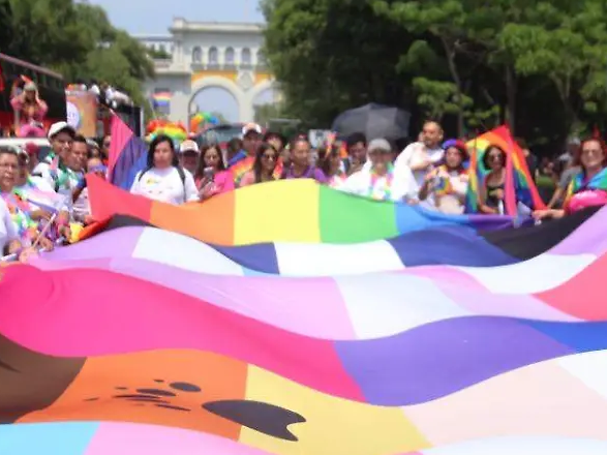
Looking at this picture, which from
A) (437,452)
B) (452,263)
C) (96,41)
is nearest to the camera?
(437,452)

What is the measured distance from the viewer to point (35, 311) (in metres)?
4.72

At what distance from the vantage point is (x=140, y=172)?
1039cm

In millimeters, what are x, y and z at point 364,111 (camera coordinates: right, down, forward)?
(1382, -2629, 26414)

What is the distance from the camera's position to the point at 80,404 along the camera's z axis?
11.9 feet

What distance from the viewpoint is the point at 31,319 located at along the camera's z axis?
4659mm

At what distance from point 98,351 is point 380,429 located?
1.18 m

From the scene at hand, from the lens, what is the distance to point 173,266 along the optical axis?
21.3 feet

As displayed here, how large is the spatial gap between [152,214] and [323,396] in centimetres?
423

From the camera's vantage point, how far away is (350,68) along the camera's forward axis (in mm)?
43967

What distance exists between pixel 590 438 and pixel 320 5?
42.2 meters

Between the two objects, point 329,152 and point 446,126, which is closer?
point 329,152

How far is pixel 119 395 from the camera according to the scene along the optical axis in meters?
3.75

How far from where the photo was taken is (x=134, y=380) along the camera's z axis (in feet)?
13.2

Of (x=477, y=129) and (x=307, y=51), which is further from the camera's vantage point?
(x=307, y=51)

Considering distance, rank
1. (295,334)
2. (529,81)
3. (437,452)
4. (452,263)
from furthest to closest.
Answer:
(529,81) → (452,263) → (295,334) → (437,452)

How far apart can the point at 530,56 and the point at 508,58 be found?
3880 mm

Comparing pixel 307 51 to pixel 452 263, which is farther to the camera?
pixel 307 51

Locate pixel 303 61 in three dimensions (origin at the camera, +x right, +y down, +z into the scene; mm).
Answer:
(10, -6739, 47599)

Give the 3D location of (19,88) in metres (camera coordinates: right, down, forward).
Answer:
(-5.25, -2.57, 21.94)

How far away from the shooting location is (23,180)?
819cm

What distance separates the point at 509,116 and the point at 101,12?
38.3 metres

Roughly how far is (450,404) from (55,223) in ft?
16.0
